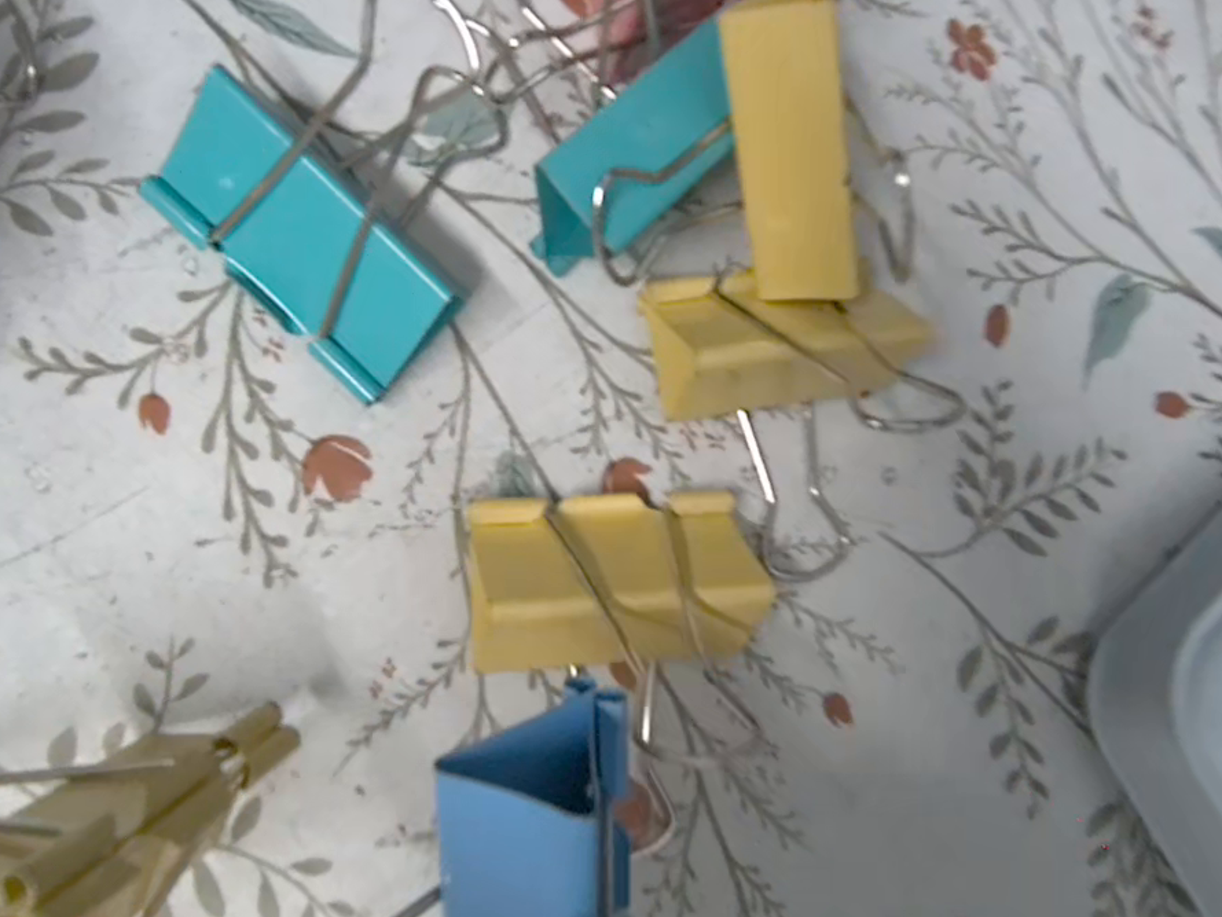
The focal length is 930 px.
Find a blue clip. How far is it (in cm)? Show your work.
Location: (645, 150)
Opposite edges: (599, 111), (681, 198)
Span in the image = √((681 - 599)² + (198 - 111)²) = 120 px
Actual span ≈ 2.0 cm
Depth = focal length · actual span / span in the image = 930 · 2.0 / 120 = 15.5 cm
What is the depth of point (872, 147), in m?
0.208
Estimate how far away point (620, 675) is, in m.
0.171
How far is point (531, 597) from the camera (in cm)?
15.1
